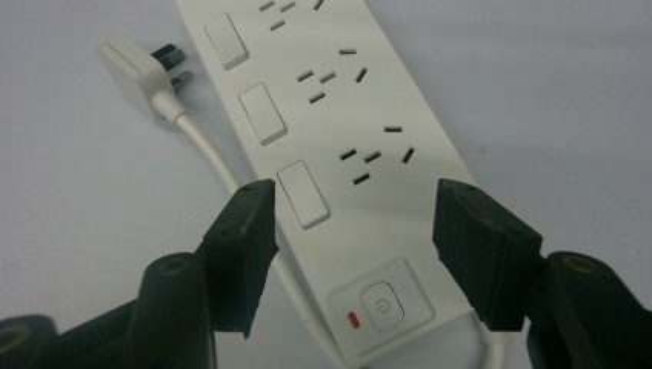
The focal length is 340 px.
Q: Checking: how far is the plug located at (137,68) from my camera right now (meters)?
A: Around 0.159 m.
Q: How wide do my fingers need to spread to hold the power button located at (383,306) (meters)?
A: roughly 0.013 m
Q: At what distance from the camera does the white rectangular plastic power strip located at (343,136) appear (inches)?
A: 6.0 in.
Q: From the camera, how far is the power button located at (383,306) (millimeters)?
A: 138 mm, roughly.
